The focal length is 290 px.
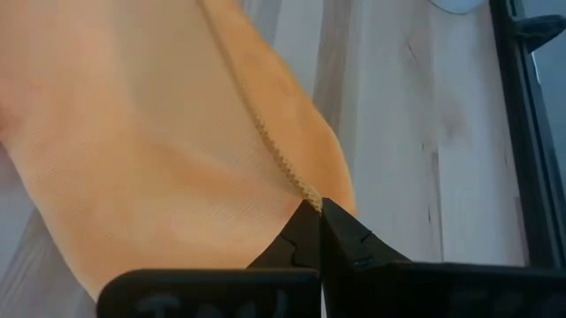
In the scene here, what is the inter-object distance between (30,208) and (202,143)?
11.3 cm

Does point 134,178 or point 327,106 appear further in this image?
point 327,106

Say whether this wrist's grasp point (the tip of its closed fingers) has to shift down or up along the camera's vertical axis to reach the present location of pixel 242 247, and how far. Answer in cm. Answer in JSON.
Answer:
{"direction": "down", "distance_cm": 4.2}

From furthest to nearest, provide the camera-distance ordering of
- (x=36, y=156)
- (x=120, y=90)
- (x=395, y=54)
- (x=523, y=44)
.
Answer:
(x=523, y=44), (x=395, y=54), (x=120, y=90), (x=36, y=156)

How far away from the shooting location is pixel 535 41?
34.1 cm

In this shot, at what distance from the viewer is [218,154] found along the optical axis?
0.213 metres

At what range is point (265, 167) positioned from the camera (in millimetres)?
215

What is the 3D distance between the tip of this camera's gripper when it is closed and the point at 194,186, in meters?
0.120

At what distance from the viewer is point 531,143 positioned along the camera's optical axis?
0.962 ft

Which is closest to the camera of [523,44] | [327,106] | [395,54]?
[327,106]

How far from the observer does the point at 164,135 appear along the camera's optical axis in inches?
8.33

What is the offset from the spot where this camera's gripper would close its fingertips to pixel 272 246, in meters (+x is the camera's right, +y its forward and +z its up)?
(-0.013, -0.041, -0.002)

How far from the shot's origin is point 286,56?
26.6 centimetres

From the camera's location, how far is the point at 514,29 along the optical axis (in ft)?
1.100

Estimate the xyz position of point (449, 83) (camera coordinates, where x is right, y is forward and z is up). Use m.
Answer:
(0.180, 0.310, 0.085)

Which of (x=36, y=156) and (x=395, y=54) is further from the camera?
(x=395, y=54)

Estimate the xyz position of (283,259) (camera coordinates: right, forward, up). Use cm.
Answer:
(0.0, 6.1, -2.1)

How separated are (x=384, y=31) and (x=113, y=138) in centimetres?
28.2

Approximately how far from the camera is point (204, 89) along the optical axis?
22.9 cm

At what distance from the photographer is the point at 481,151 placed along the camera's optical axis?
29.1 cm

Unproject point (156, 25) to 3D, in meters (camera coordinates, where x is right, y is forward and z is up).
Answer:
(-0.106, 0.236, 0.113)

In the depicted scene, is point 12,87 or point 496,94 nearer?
point 12,87

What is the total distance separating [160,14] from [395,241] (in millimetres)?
273

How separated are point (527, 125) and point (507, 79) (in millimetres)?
64

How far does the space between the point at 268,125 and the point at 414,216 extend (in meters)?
0.148

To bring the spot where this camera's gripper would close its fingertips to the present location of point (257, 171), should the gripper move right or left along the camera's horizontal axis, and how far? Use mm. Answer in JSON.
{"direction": "left", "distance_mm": 30}

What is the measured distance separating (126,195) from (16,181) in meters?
0.067
